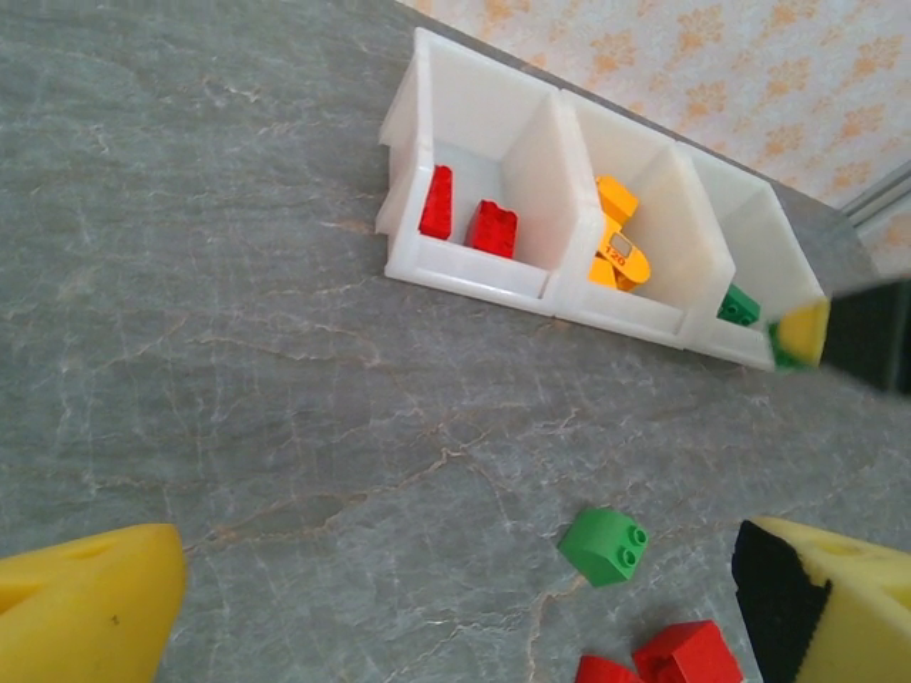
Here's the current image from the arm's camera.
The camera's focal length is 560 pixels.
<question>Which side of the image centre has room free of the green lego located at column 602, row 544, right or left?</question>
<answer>left</answer>
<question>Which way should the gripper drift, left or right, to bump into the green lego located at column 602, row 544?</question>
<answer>right</answer>
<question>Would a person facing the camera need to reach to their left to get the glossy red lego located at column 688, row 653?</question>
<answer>yes</answer>
